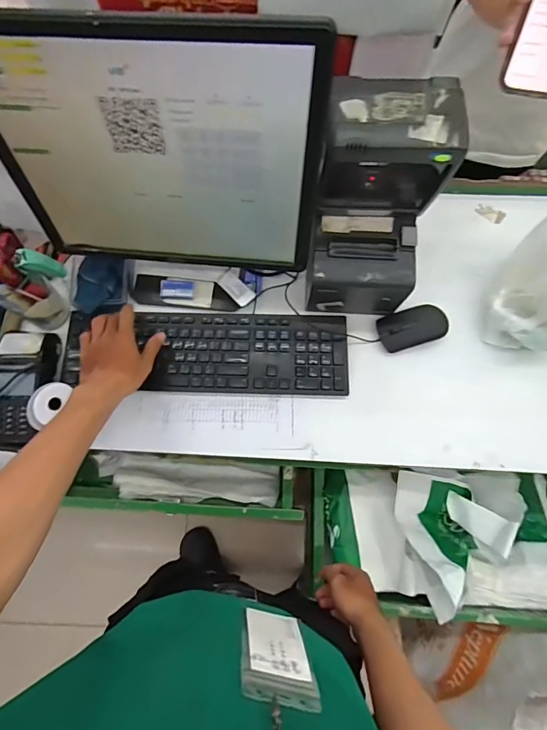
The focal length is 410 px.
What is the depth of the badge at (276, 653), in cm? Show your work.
Edges: (281, 614), (281, 706)
Physical span ≈ 8.3 cm
Span in pixels = 706 − 614 = 92 px
Distance = focal length × physical span / span in pixels = 410 × 8.3 / 92 = 37.0 cm
